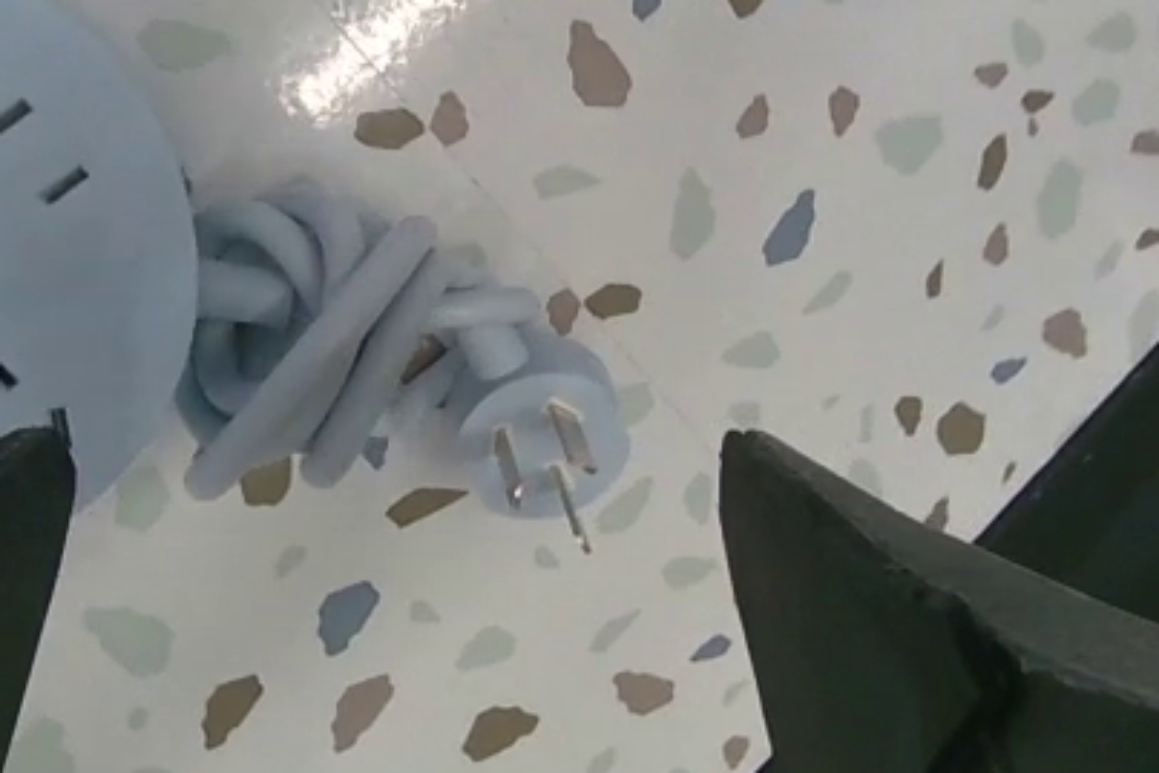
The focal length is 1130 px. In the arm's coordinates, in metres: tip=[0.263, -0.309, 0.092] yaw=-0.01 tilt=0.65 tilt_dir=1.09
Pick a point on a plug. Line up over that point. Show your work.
Plug: at (539, 438)
Where the gripper would land: (301, 326)
Error right in the picture ≈ 0.048 m
Error up in the picture ≈ -0.031 m
Picture right, in the arm's axes = (cos(yaw), sin(yaw)) = (cos(-0.01), sin(-0.01)) = (1.000, -0.010)
Picture up, in the arm's axes = (-sin(yaw), cos(yaw)) = (0.010, 1.000)
Move = error right × picture right + error up × picture up = 0.048 × (1.000, -0.010) + (-0.031) × (0.010, 1.000) = (0.048, -0.031) m
Target = tip + move = (0.263, -0.309) + (0.048, -0.031) = (0.311, -0.340) m
Length of the move = √(0.048² + (-0.031)²) = 0.057 m
Lined up already (within 0.02 m)? 0.057 ≥ 0.02, so no
